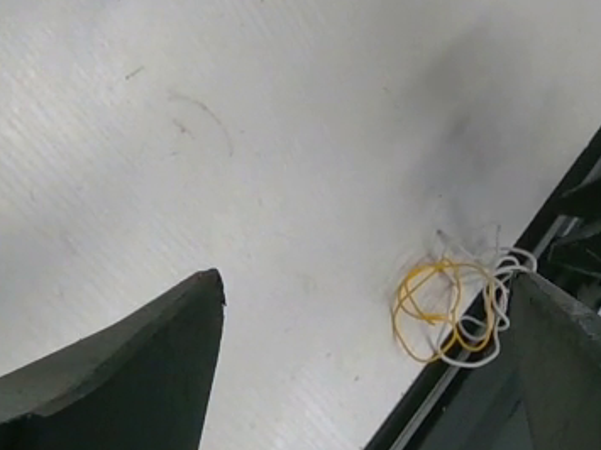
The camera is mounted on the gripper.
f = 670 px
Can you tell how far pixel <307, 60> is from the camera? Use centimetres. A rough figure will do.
I'd say 38 cm.

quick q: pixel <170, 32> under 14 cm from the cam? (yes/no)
no

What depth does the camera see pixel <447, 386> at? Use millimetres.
Pixel <447, 386> sits about 472 mm away.

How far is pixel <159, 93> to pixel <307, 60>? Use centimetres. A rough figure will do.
I'd say 9 cm.

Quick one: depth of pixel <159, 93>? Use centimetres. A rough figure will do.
34 cm from the camera.

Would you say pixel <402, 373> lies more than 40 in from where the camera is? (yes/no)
no

